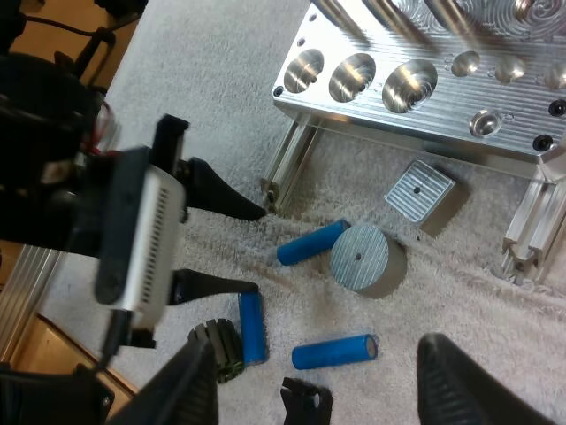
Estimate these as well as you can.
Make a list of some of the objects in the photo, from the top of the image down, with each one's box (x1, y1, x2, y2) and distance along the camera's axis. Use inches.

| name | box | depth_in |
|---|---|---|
| metal plate with holes | [273, 0, 566, 182] | 13.3 |
| metal rod | [262, 121, 319, 213] | 18.4 |
| metal plate with holes | [385, 161, 455, 230] | 14.7 |
| metal rod | [502, 174, 566, 283] | 12.8 |
| blue cylindrical battery | [277, 220, 350, 266] | 17.4 |
| metal plate with holes | [331, 226, 406, 298] | 15.1 |
| blue cylindrical battery | [239, 292, 267, 366] | 17.5 |
| blue cylindrical battery | [292, 335, 379, 370] | 14.8 |
| black plastic clip | [280, 377, 333, 425] | 15.6 |

